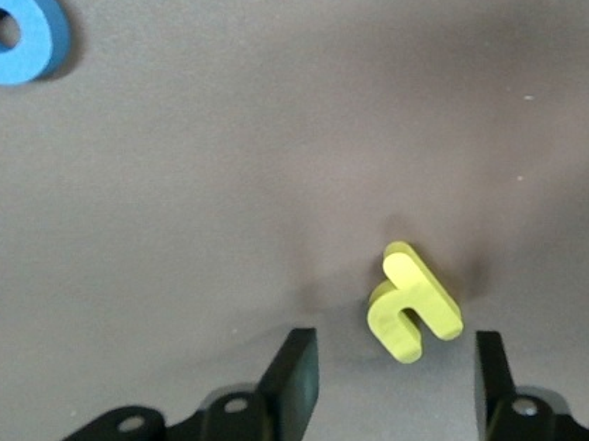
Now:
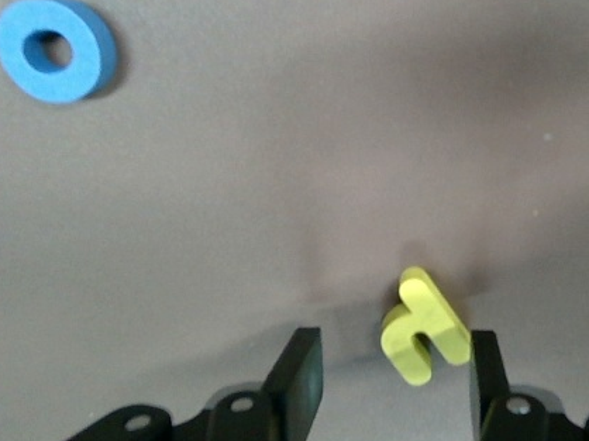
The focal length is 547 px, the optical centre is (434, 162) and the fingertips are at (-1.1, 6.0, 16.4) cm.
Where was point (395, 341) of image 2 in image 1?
[382, 318]
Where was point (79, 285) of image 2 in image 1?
[52, 279]
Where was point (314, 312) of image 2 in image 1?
[299, 294]
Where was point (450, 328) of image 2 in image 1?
[438, 303]
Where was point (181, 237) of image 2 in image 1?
[154, 222]
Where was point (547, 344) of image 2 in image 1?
[543, 323]
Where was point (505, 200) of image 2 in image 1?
[492, 175]
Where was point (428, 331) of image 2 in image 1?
[416, 306]
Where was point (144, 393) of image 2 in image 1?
[134, 393]
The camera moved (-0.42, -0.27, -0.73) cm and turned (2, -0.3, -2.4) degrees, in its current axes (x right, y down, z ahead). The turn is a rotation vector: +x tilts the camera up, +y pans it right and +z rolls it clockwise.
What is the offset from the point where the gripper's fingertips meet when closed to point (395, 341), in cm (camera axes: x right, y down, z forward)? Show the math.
In image 1: (382, 318)
Lens distortion: small
Without the rotation = (382, 318) rotated by (-2, 0.3, 2.4) degrees = (377, 336)
Parallax in x = 377 − 395 = -18 px
Pixels from centre = 377 − 434 = -57 px
Depth = (focal length × move right − pixels from centre × move ahead) ÷ parallax = (547 × (-0.42) − (-57) × (-0.73)) ÷ (-18) = (-229.74 − 41.61) ÷ (-18) = -271.35 ÷ (-18) = 15.1 cm
Right of the camera = (x − centre x) × depth ÷ focal length = (395 − 434) × 15.1 ÷ 547 = -1.1 cm
Down from the camera = (y − centre y) × depth ÷ focal length = (341 − 162) × 15.1 ÷ 547 = 4.9 cm
Offset = (right, down, depth) − fingertips = (-1.1, 4.9, 15.1) − (-1.1, 6.0, 16.4) = (0.0, -1.1, -1.3) cm
Between the fingers? maybe
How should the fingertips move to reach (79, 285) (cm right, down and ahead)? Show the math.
In image 1: (52, 279)
Lens distortion: small
Without the rotation = (52, 279) rotated by (-2, 0.3, 2.4) degrees = (48, 282)
Parallax in x = 48 − 79 = -31 px
Pixels from centre = 48 − 434 = -386 px
Depth = (focal length × move right − pixels from centre × move ahead) ÷ parallax = (547 × (-0.42) − (-386) × (-0.73)) ÷ (-31) = (-229.74 − 281.78) ÷ (-31) = -511.52 ÷ (-31) = 16.5 cm
Right of the camera = (x − centre x) × depth ÷ focal length = (79 − 434) × 16.5 ÷ 547 = -10.7 cm
Down from the camera = (y − centre y) × depth ÷ focal length = (285 − 162) × 16.5 ÷ 547 = 3.7 cm
Offset = (right, down, depth) − fingertips = (-10.7, 3.7, 16.5) − (-1.1, 6.0, 16.4) = (-9.6, -2.3, 0.1) cm
Between the fingers? no
